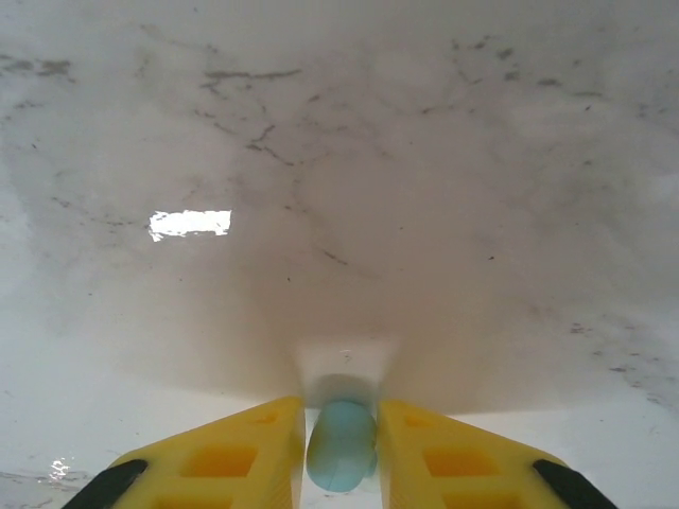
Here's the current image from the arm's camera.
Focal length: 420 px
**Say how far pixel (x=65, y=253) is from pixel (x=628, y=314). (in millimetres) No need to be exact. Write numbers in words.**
one hundred four millimetres

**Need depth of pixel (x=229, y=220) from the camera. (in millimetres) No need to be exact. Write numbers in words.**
seventy millimetres

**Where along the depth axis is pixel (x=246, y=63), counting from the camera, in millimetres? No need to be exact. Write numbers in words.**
fifty-five millimetres

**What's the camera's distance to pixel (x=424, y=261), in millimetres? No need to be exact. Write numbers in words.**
seventy-two millimetres

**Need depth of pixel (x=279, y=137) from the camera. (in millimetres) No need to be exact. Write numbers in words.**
sixty-one millimetres

